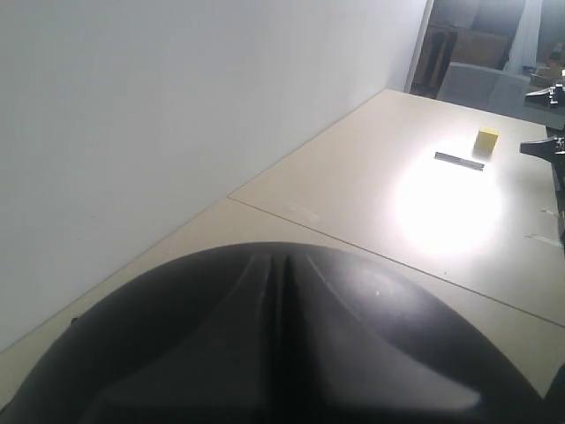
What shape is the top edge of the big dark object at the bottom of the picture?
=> Its top edge is a smooth, rounded arch.
what's the gap in depth from the spot at pixel (x=541, y=267) to the small yellow block at (x=486, y=137)
Roughly is fine. Write numbers in words.
=> four hundred nineteen millimetres
Along the viewing direction, how far away is the grey strip at (x=460, y=161)? Roughly is fine. Write numbers in words.
=> nine hundred fifty-four millimetres
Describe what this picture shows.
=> A tilted view shows a pale tabletop beside a plain wall, with a yellow block and a thin grey strip near a bright glare, a dark rounded object in the foreground and part of a dark gripper or robot at the right edge.
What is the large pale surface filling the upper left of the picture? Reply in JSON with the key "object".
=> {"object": "white wall"}
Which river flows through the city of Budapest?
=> The Danube flows through Budapest.
The white wall at (x=177, y=107) is how far from the camera? Roughly is fine. Write numbers in words.
=> five hundred forty-five millimetres
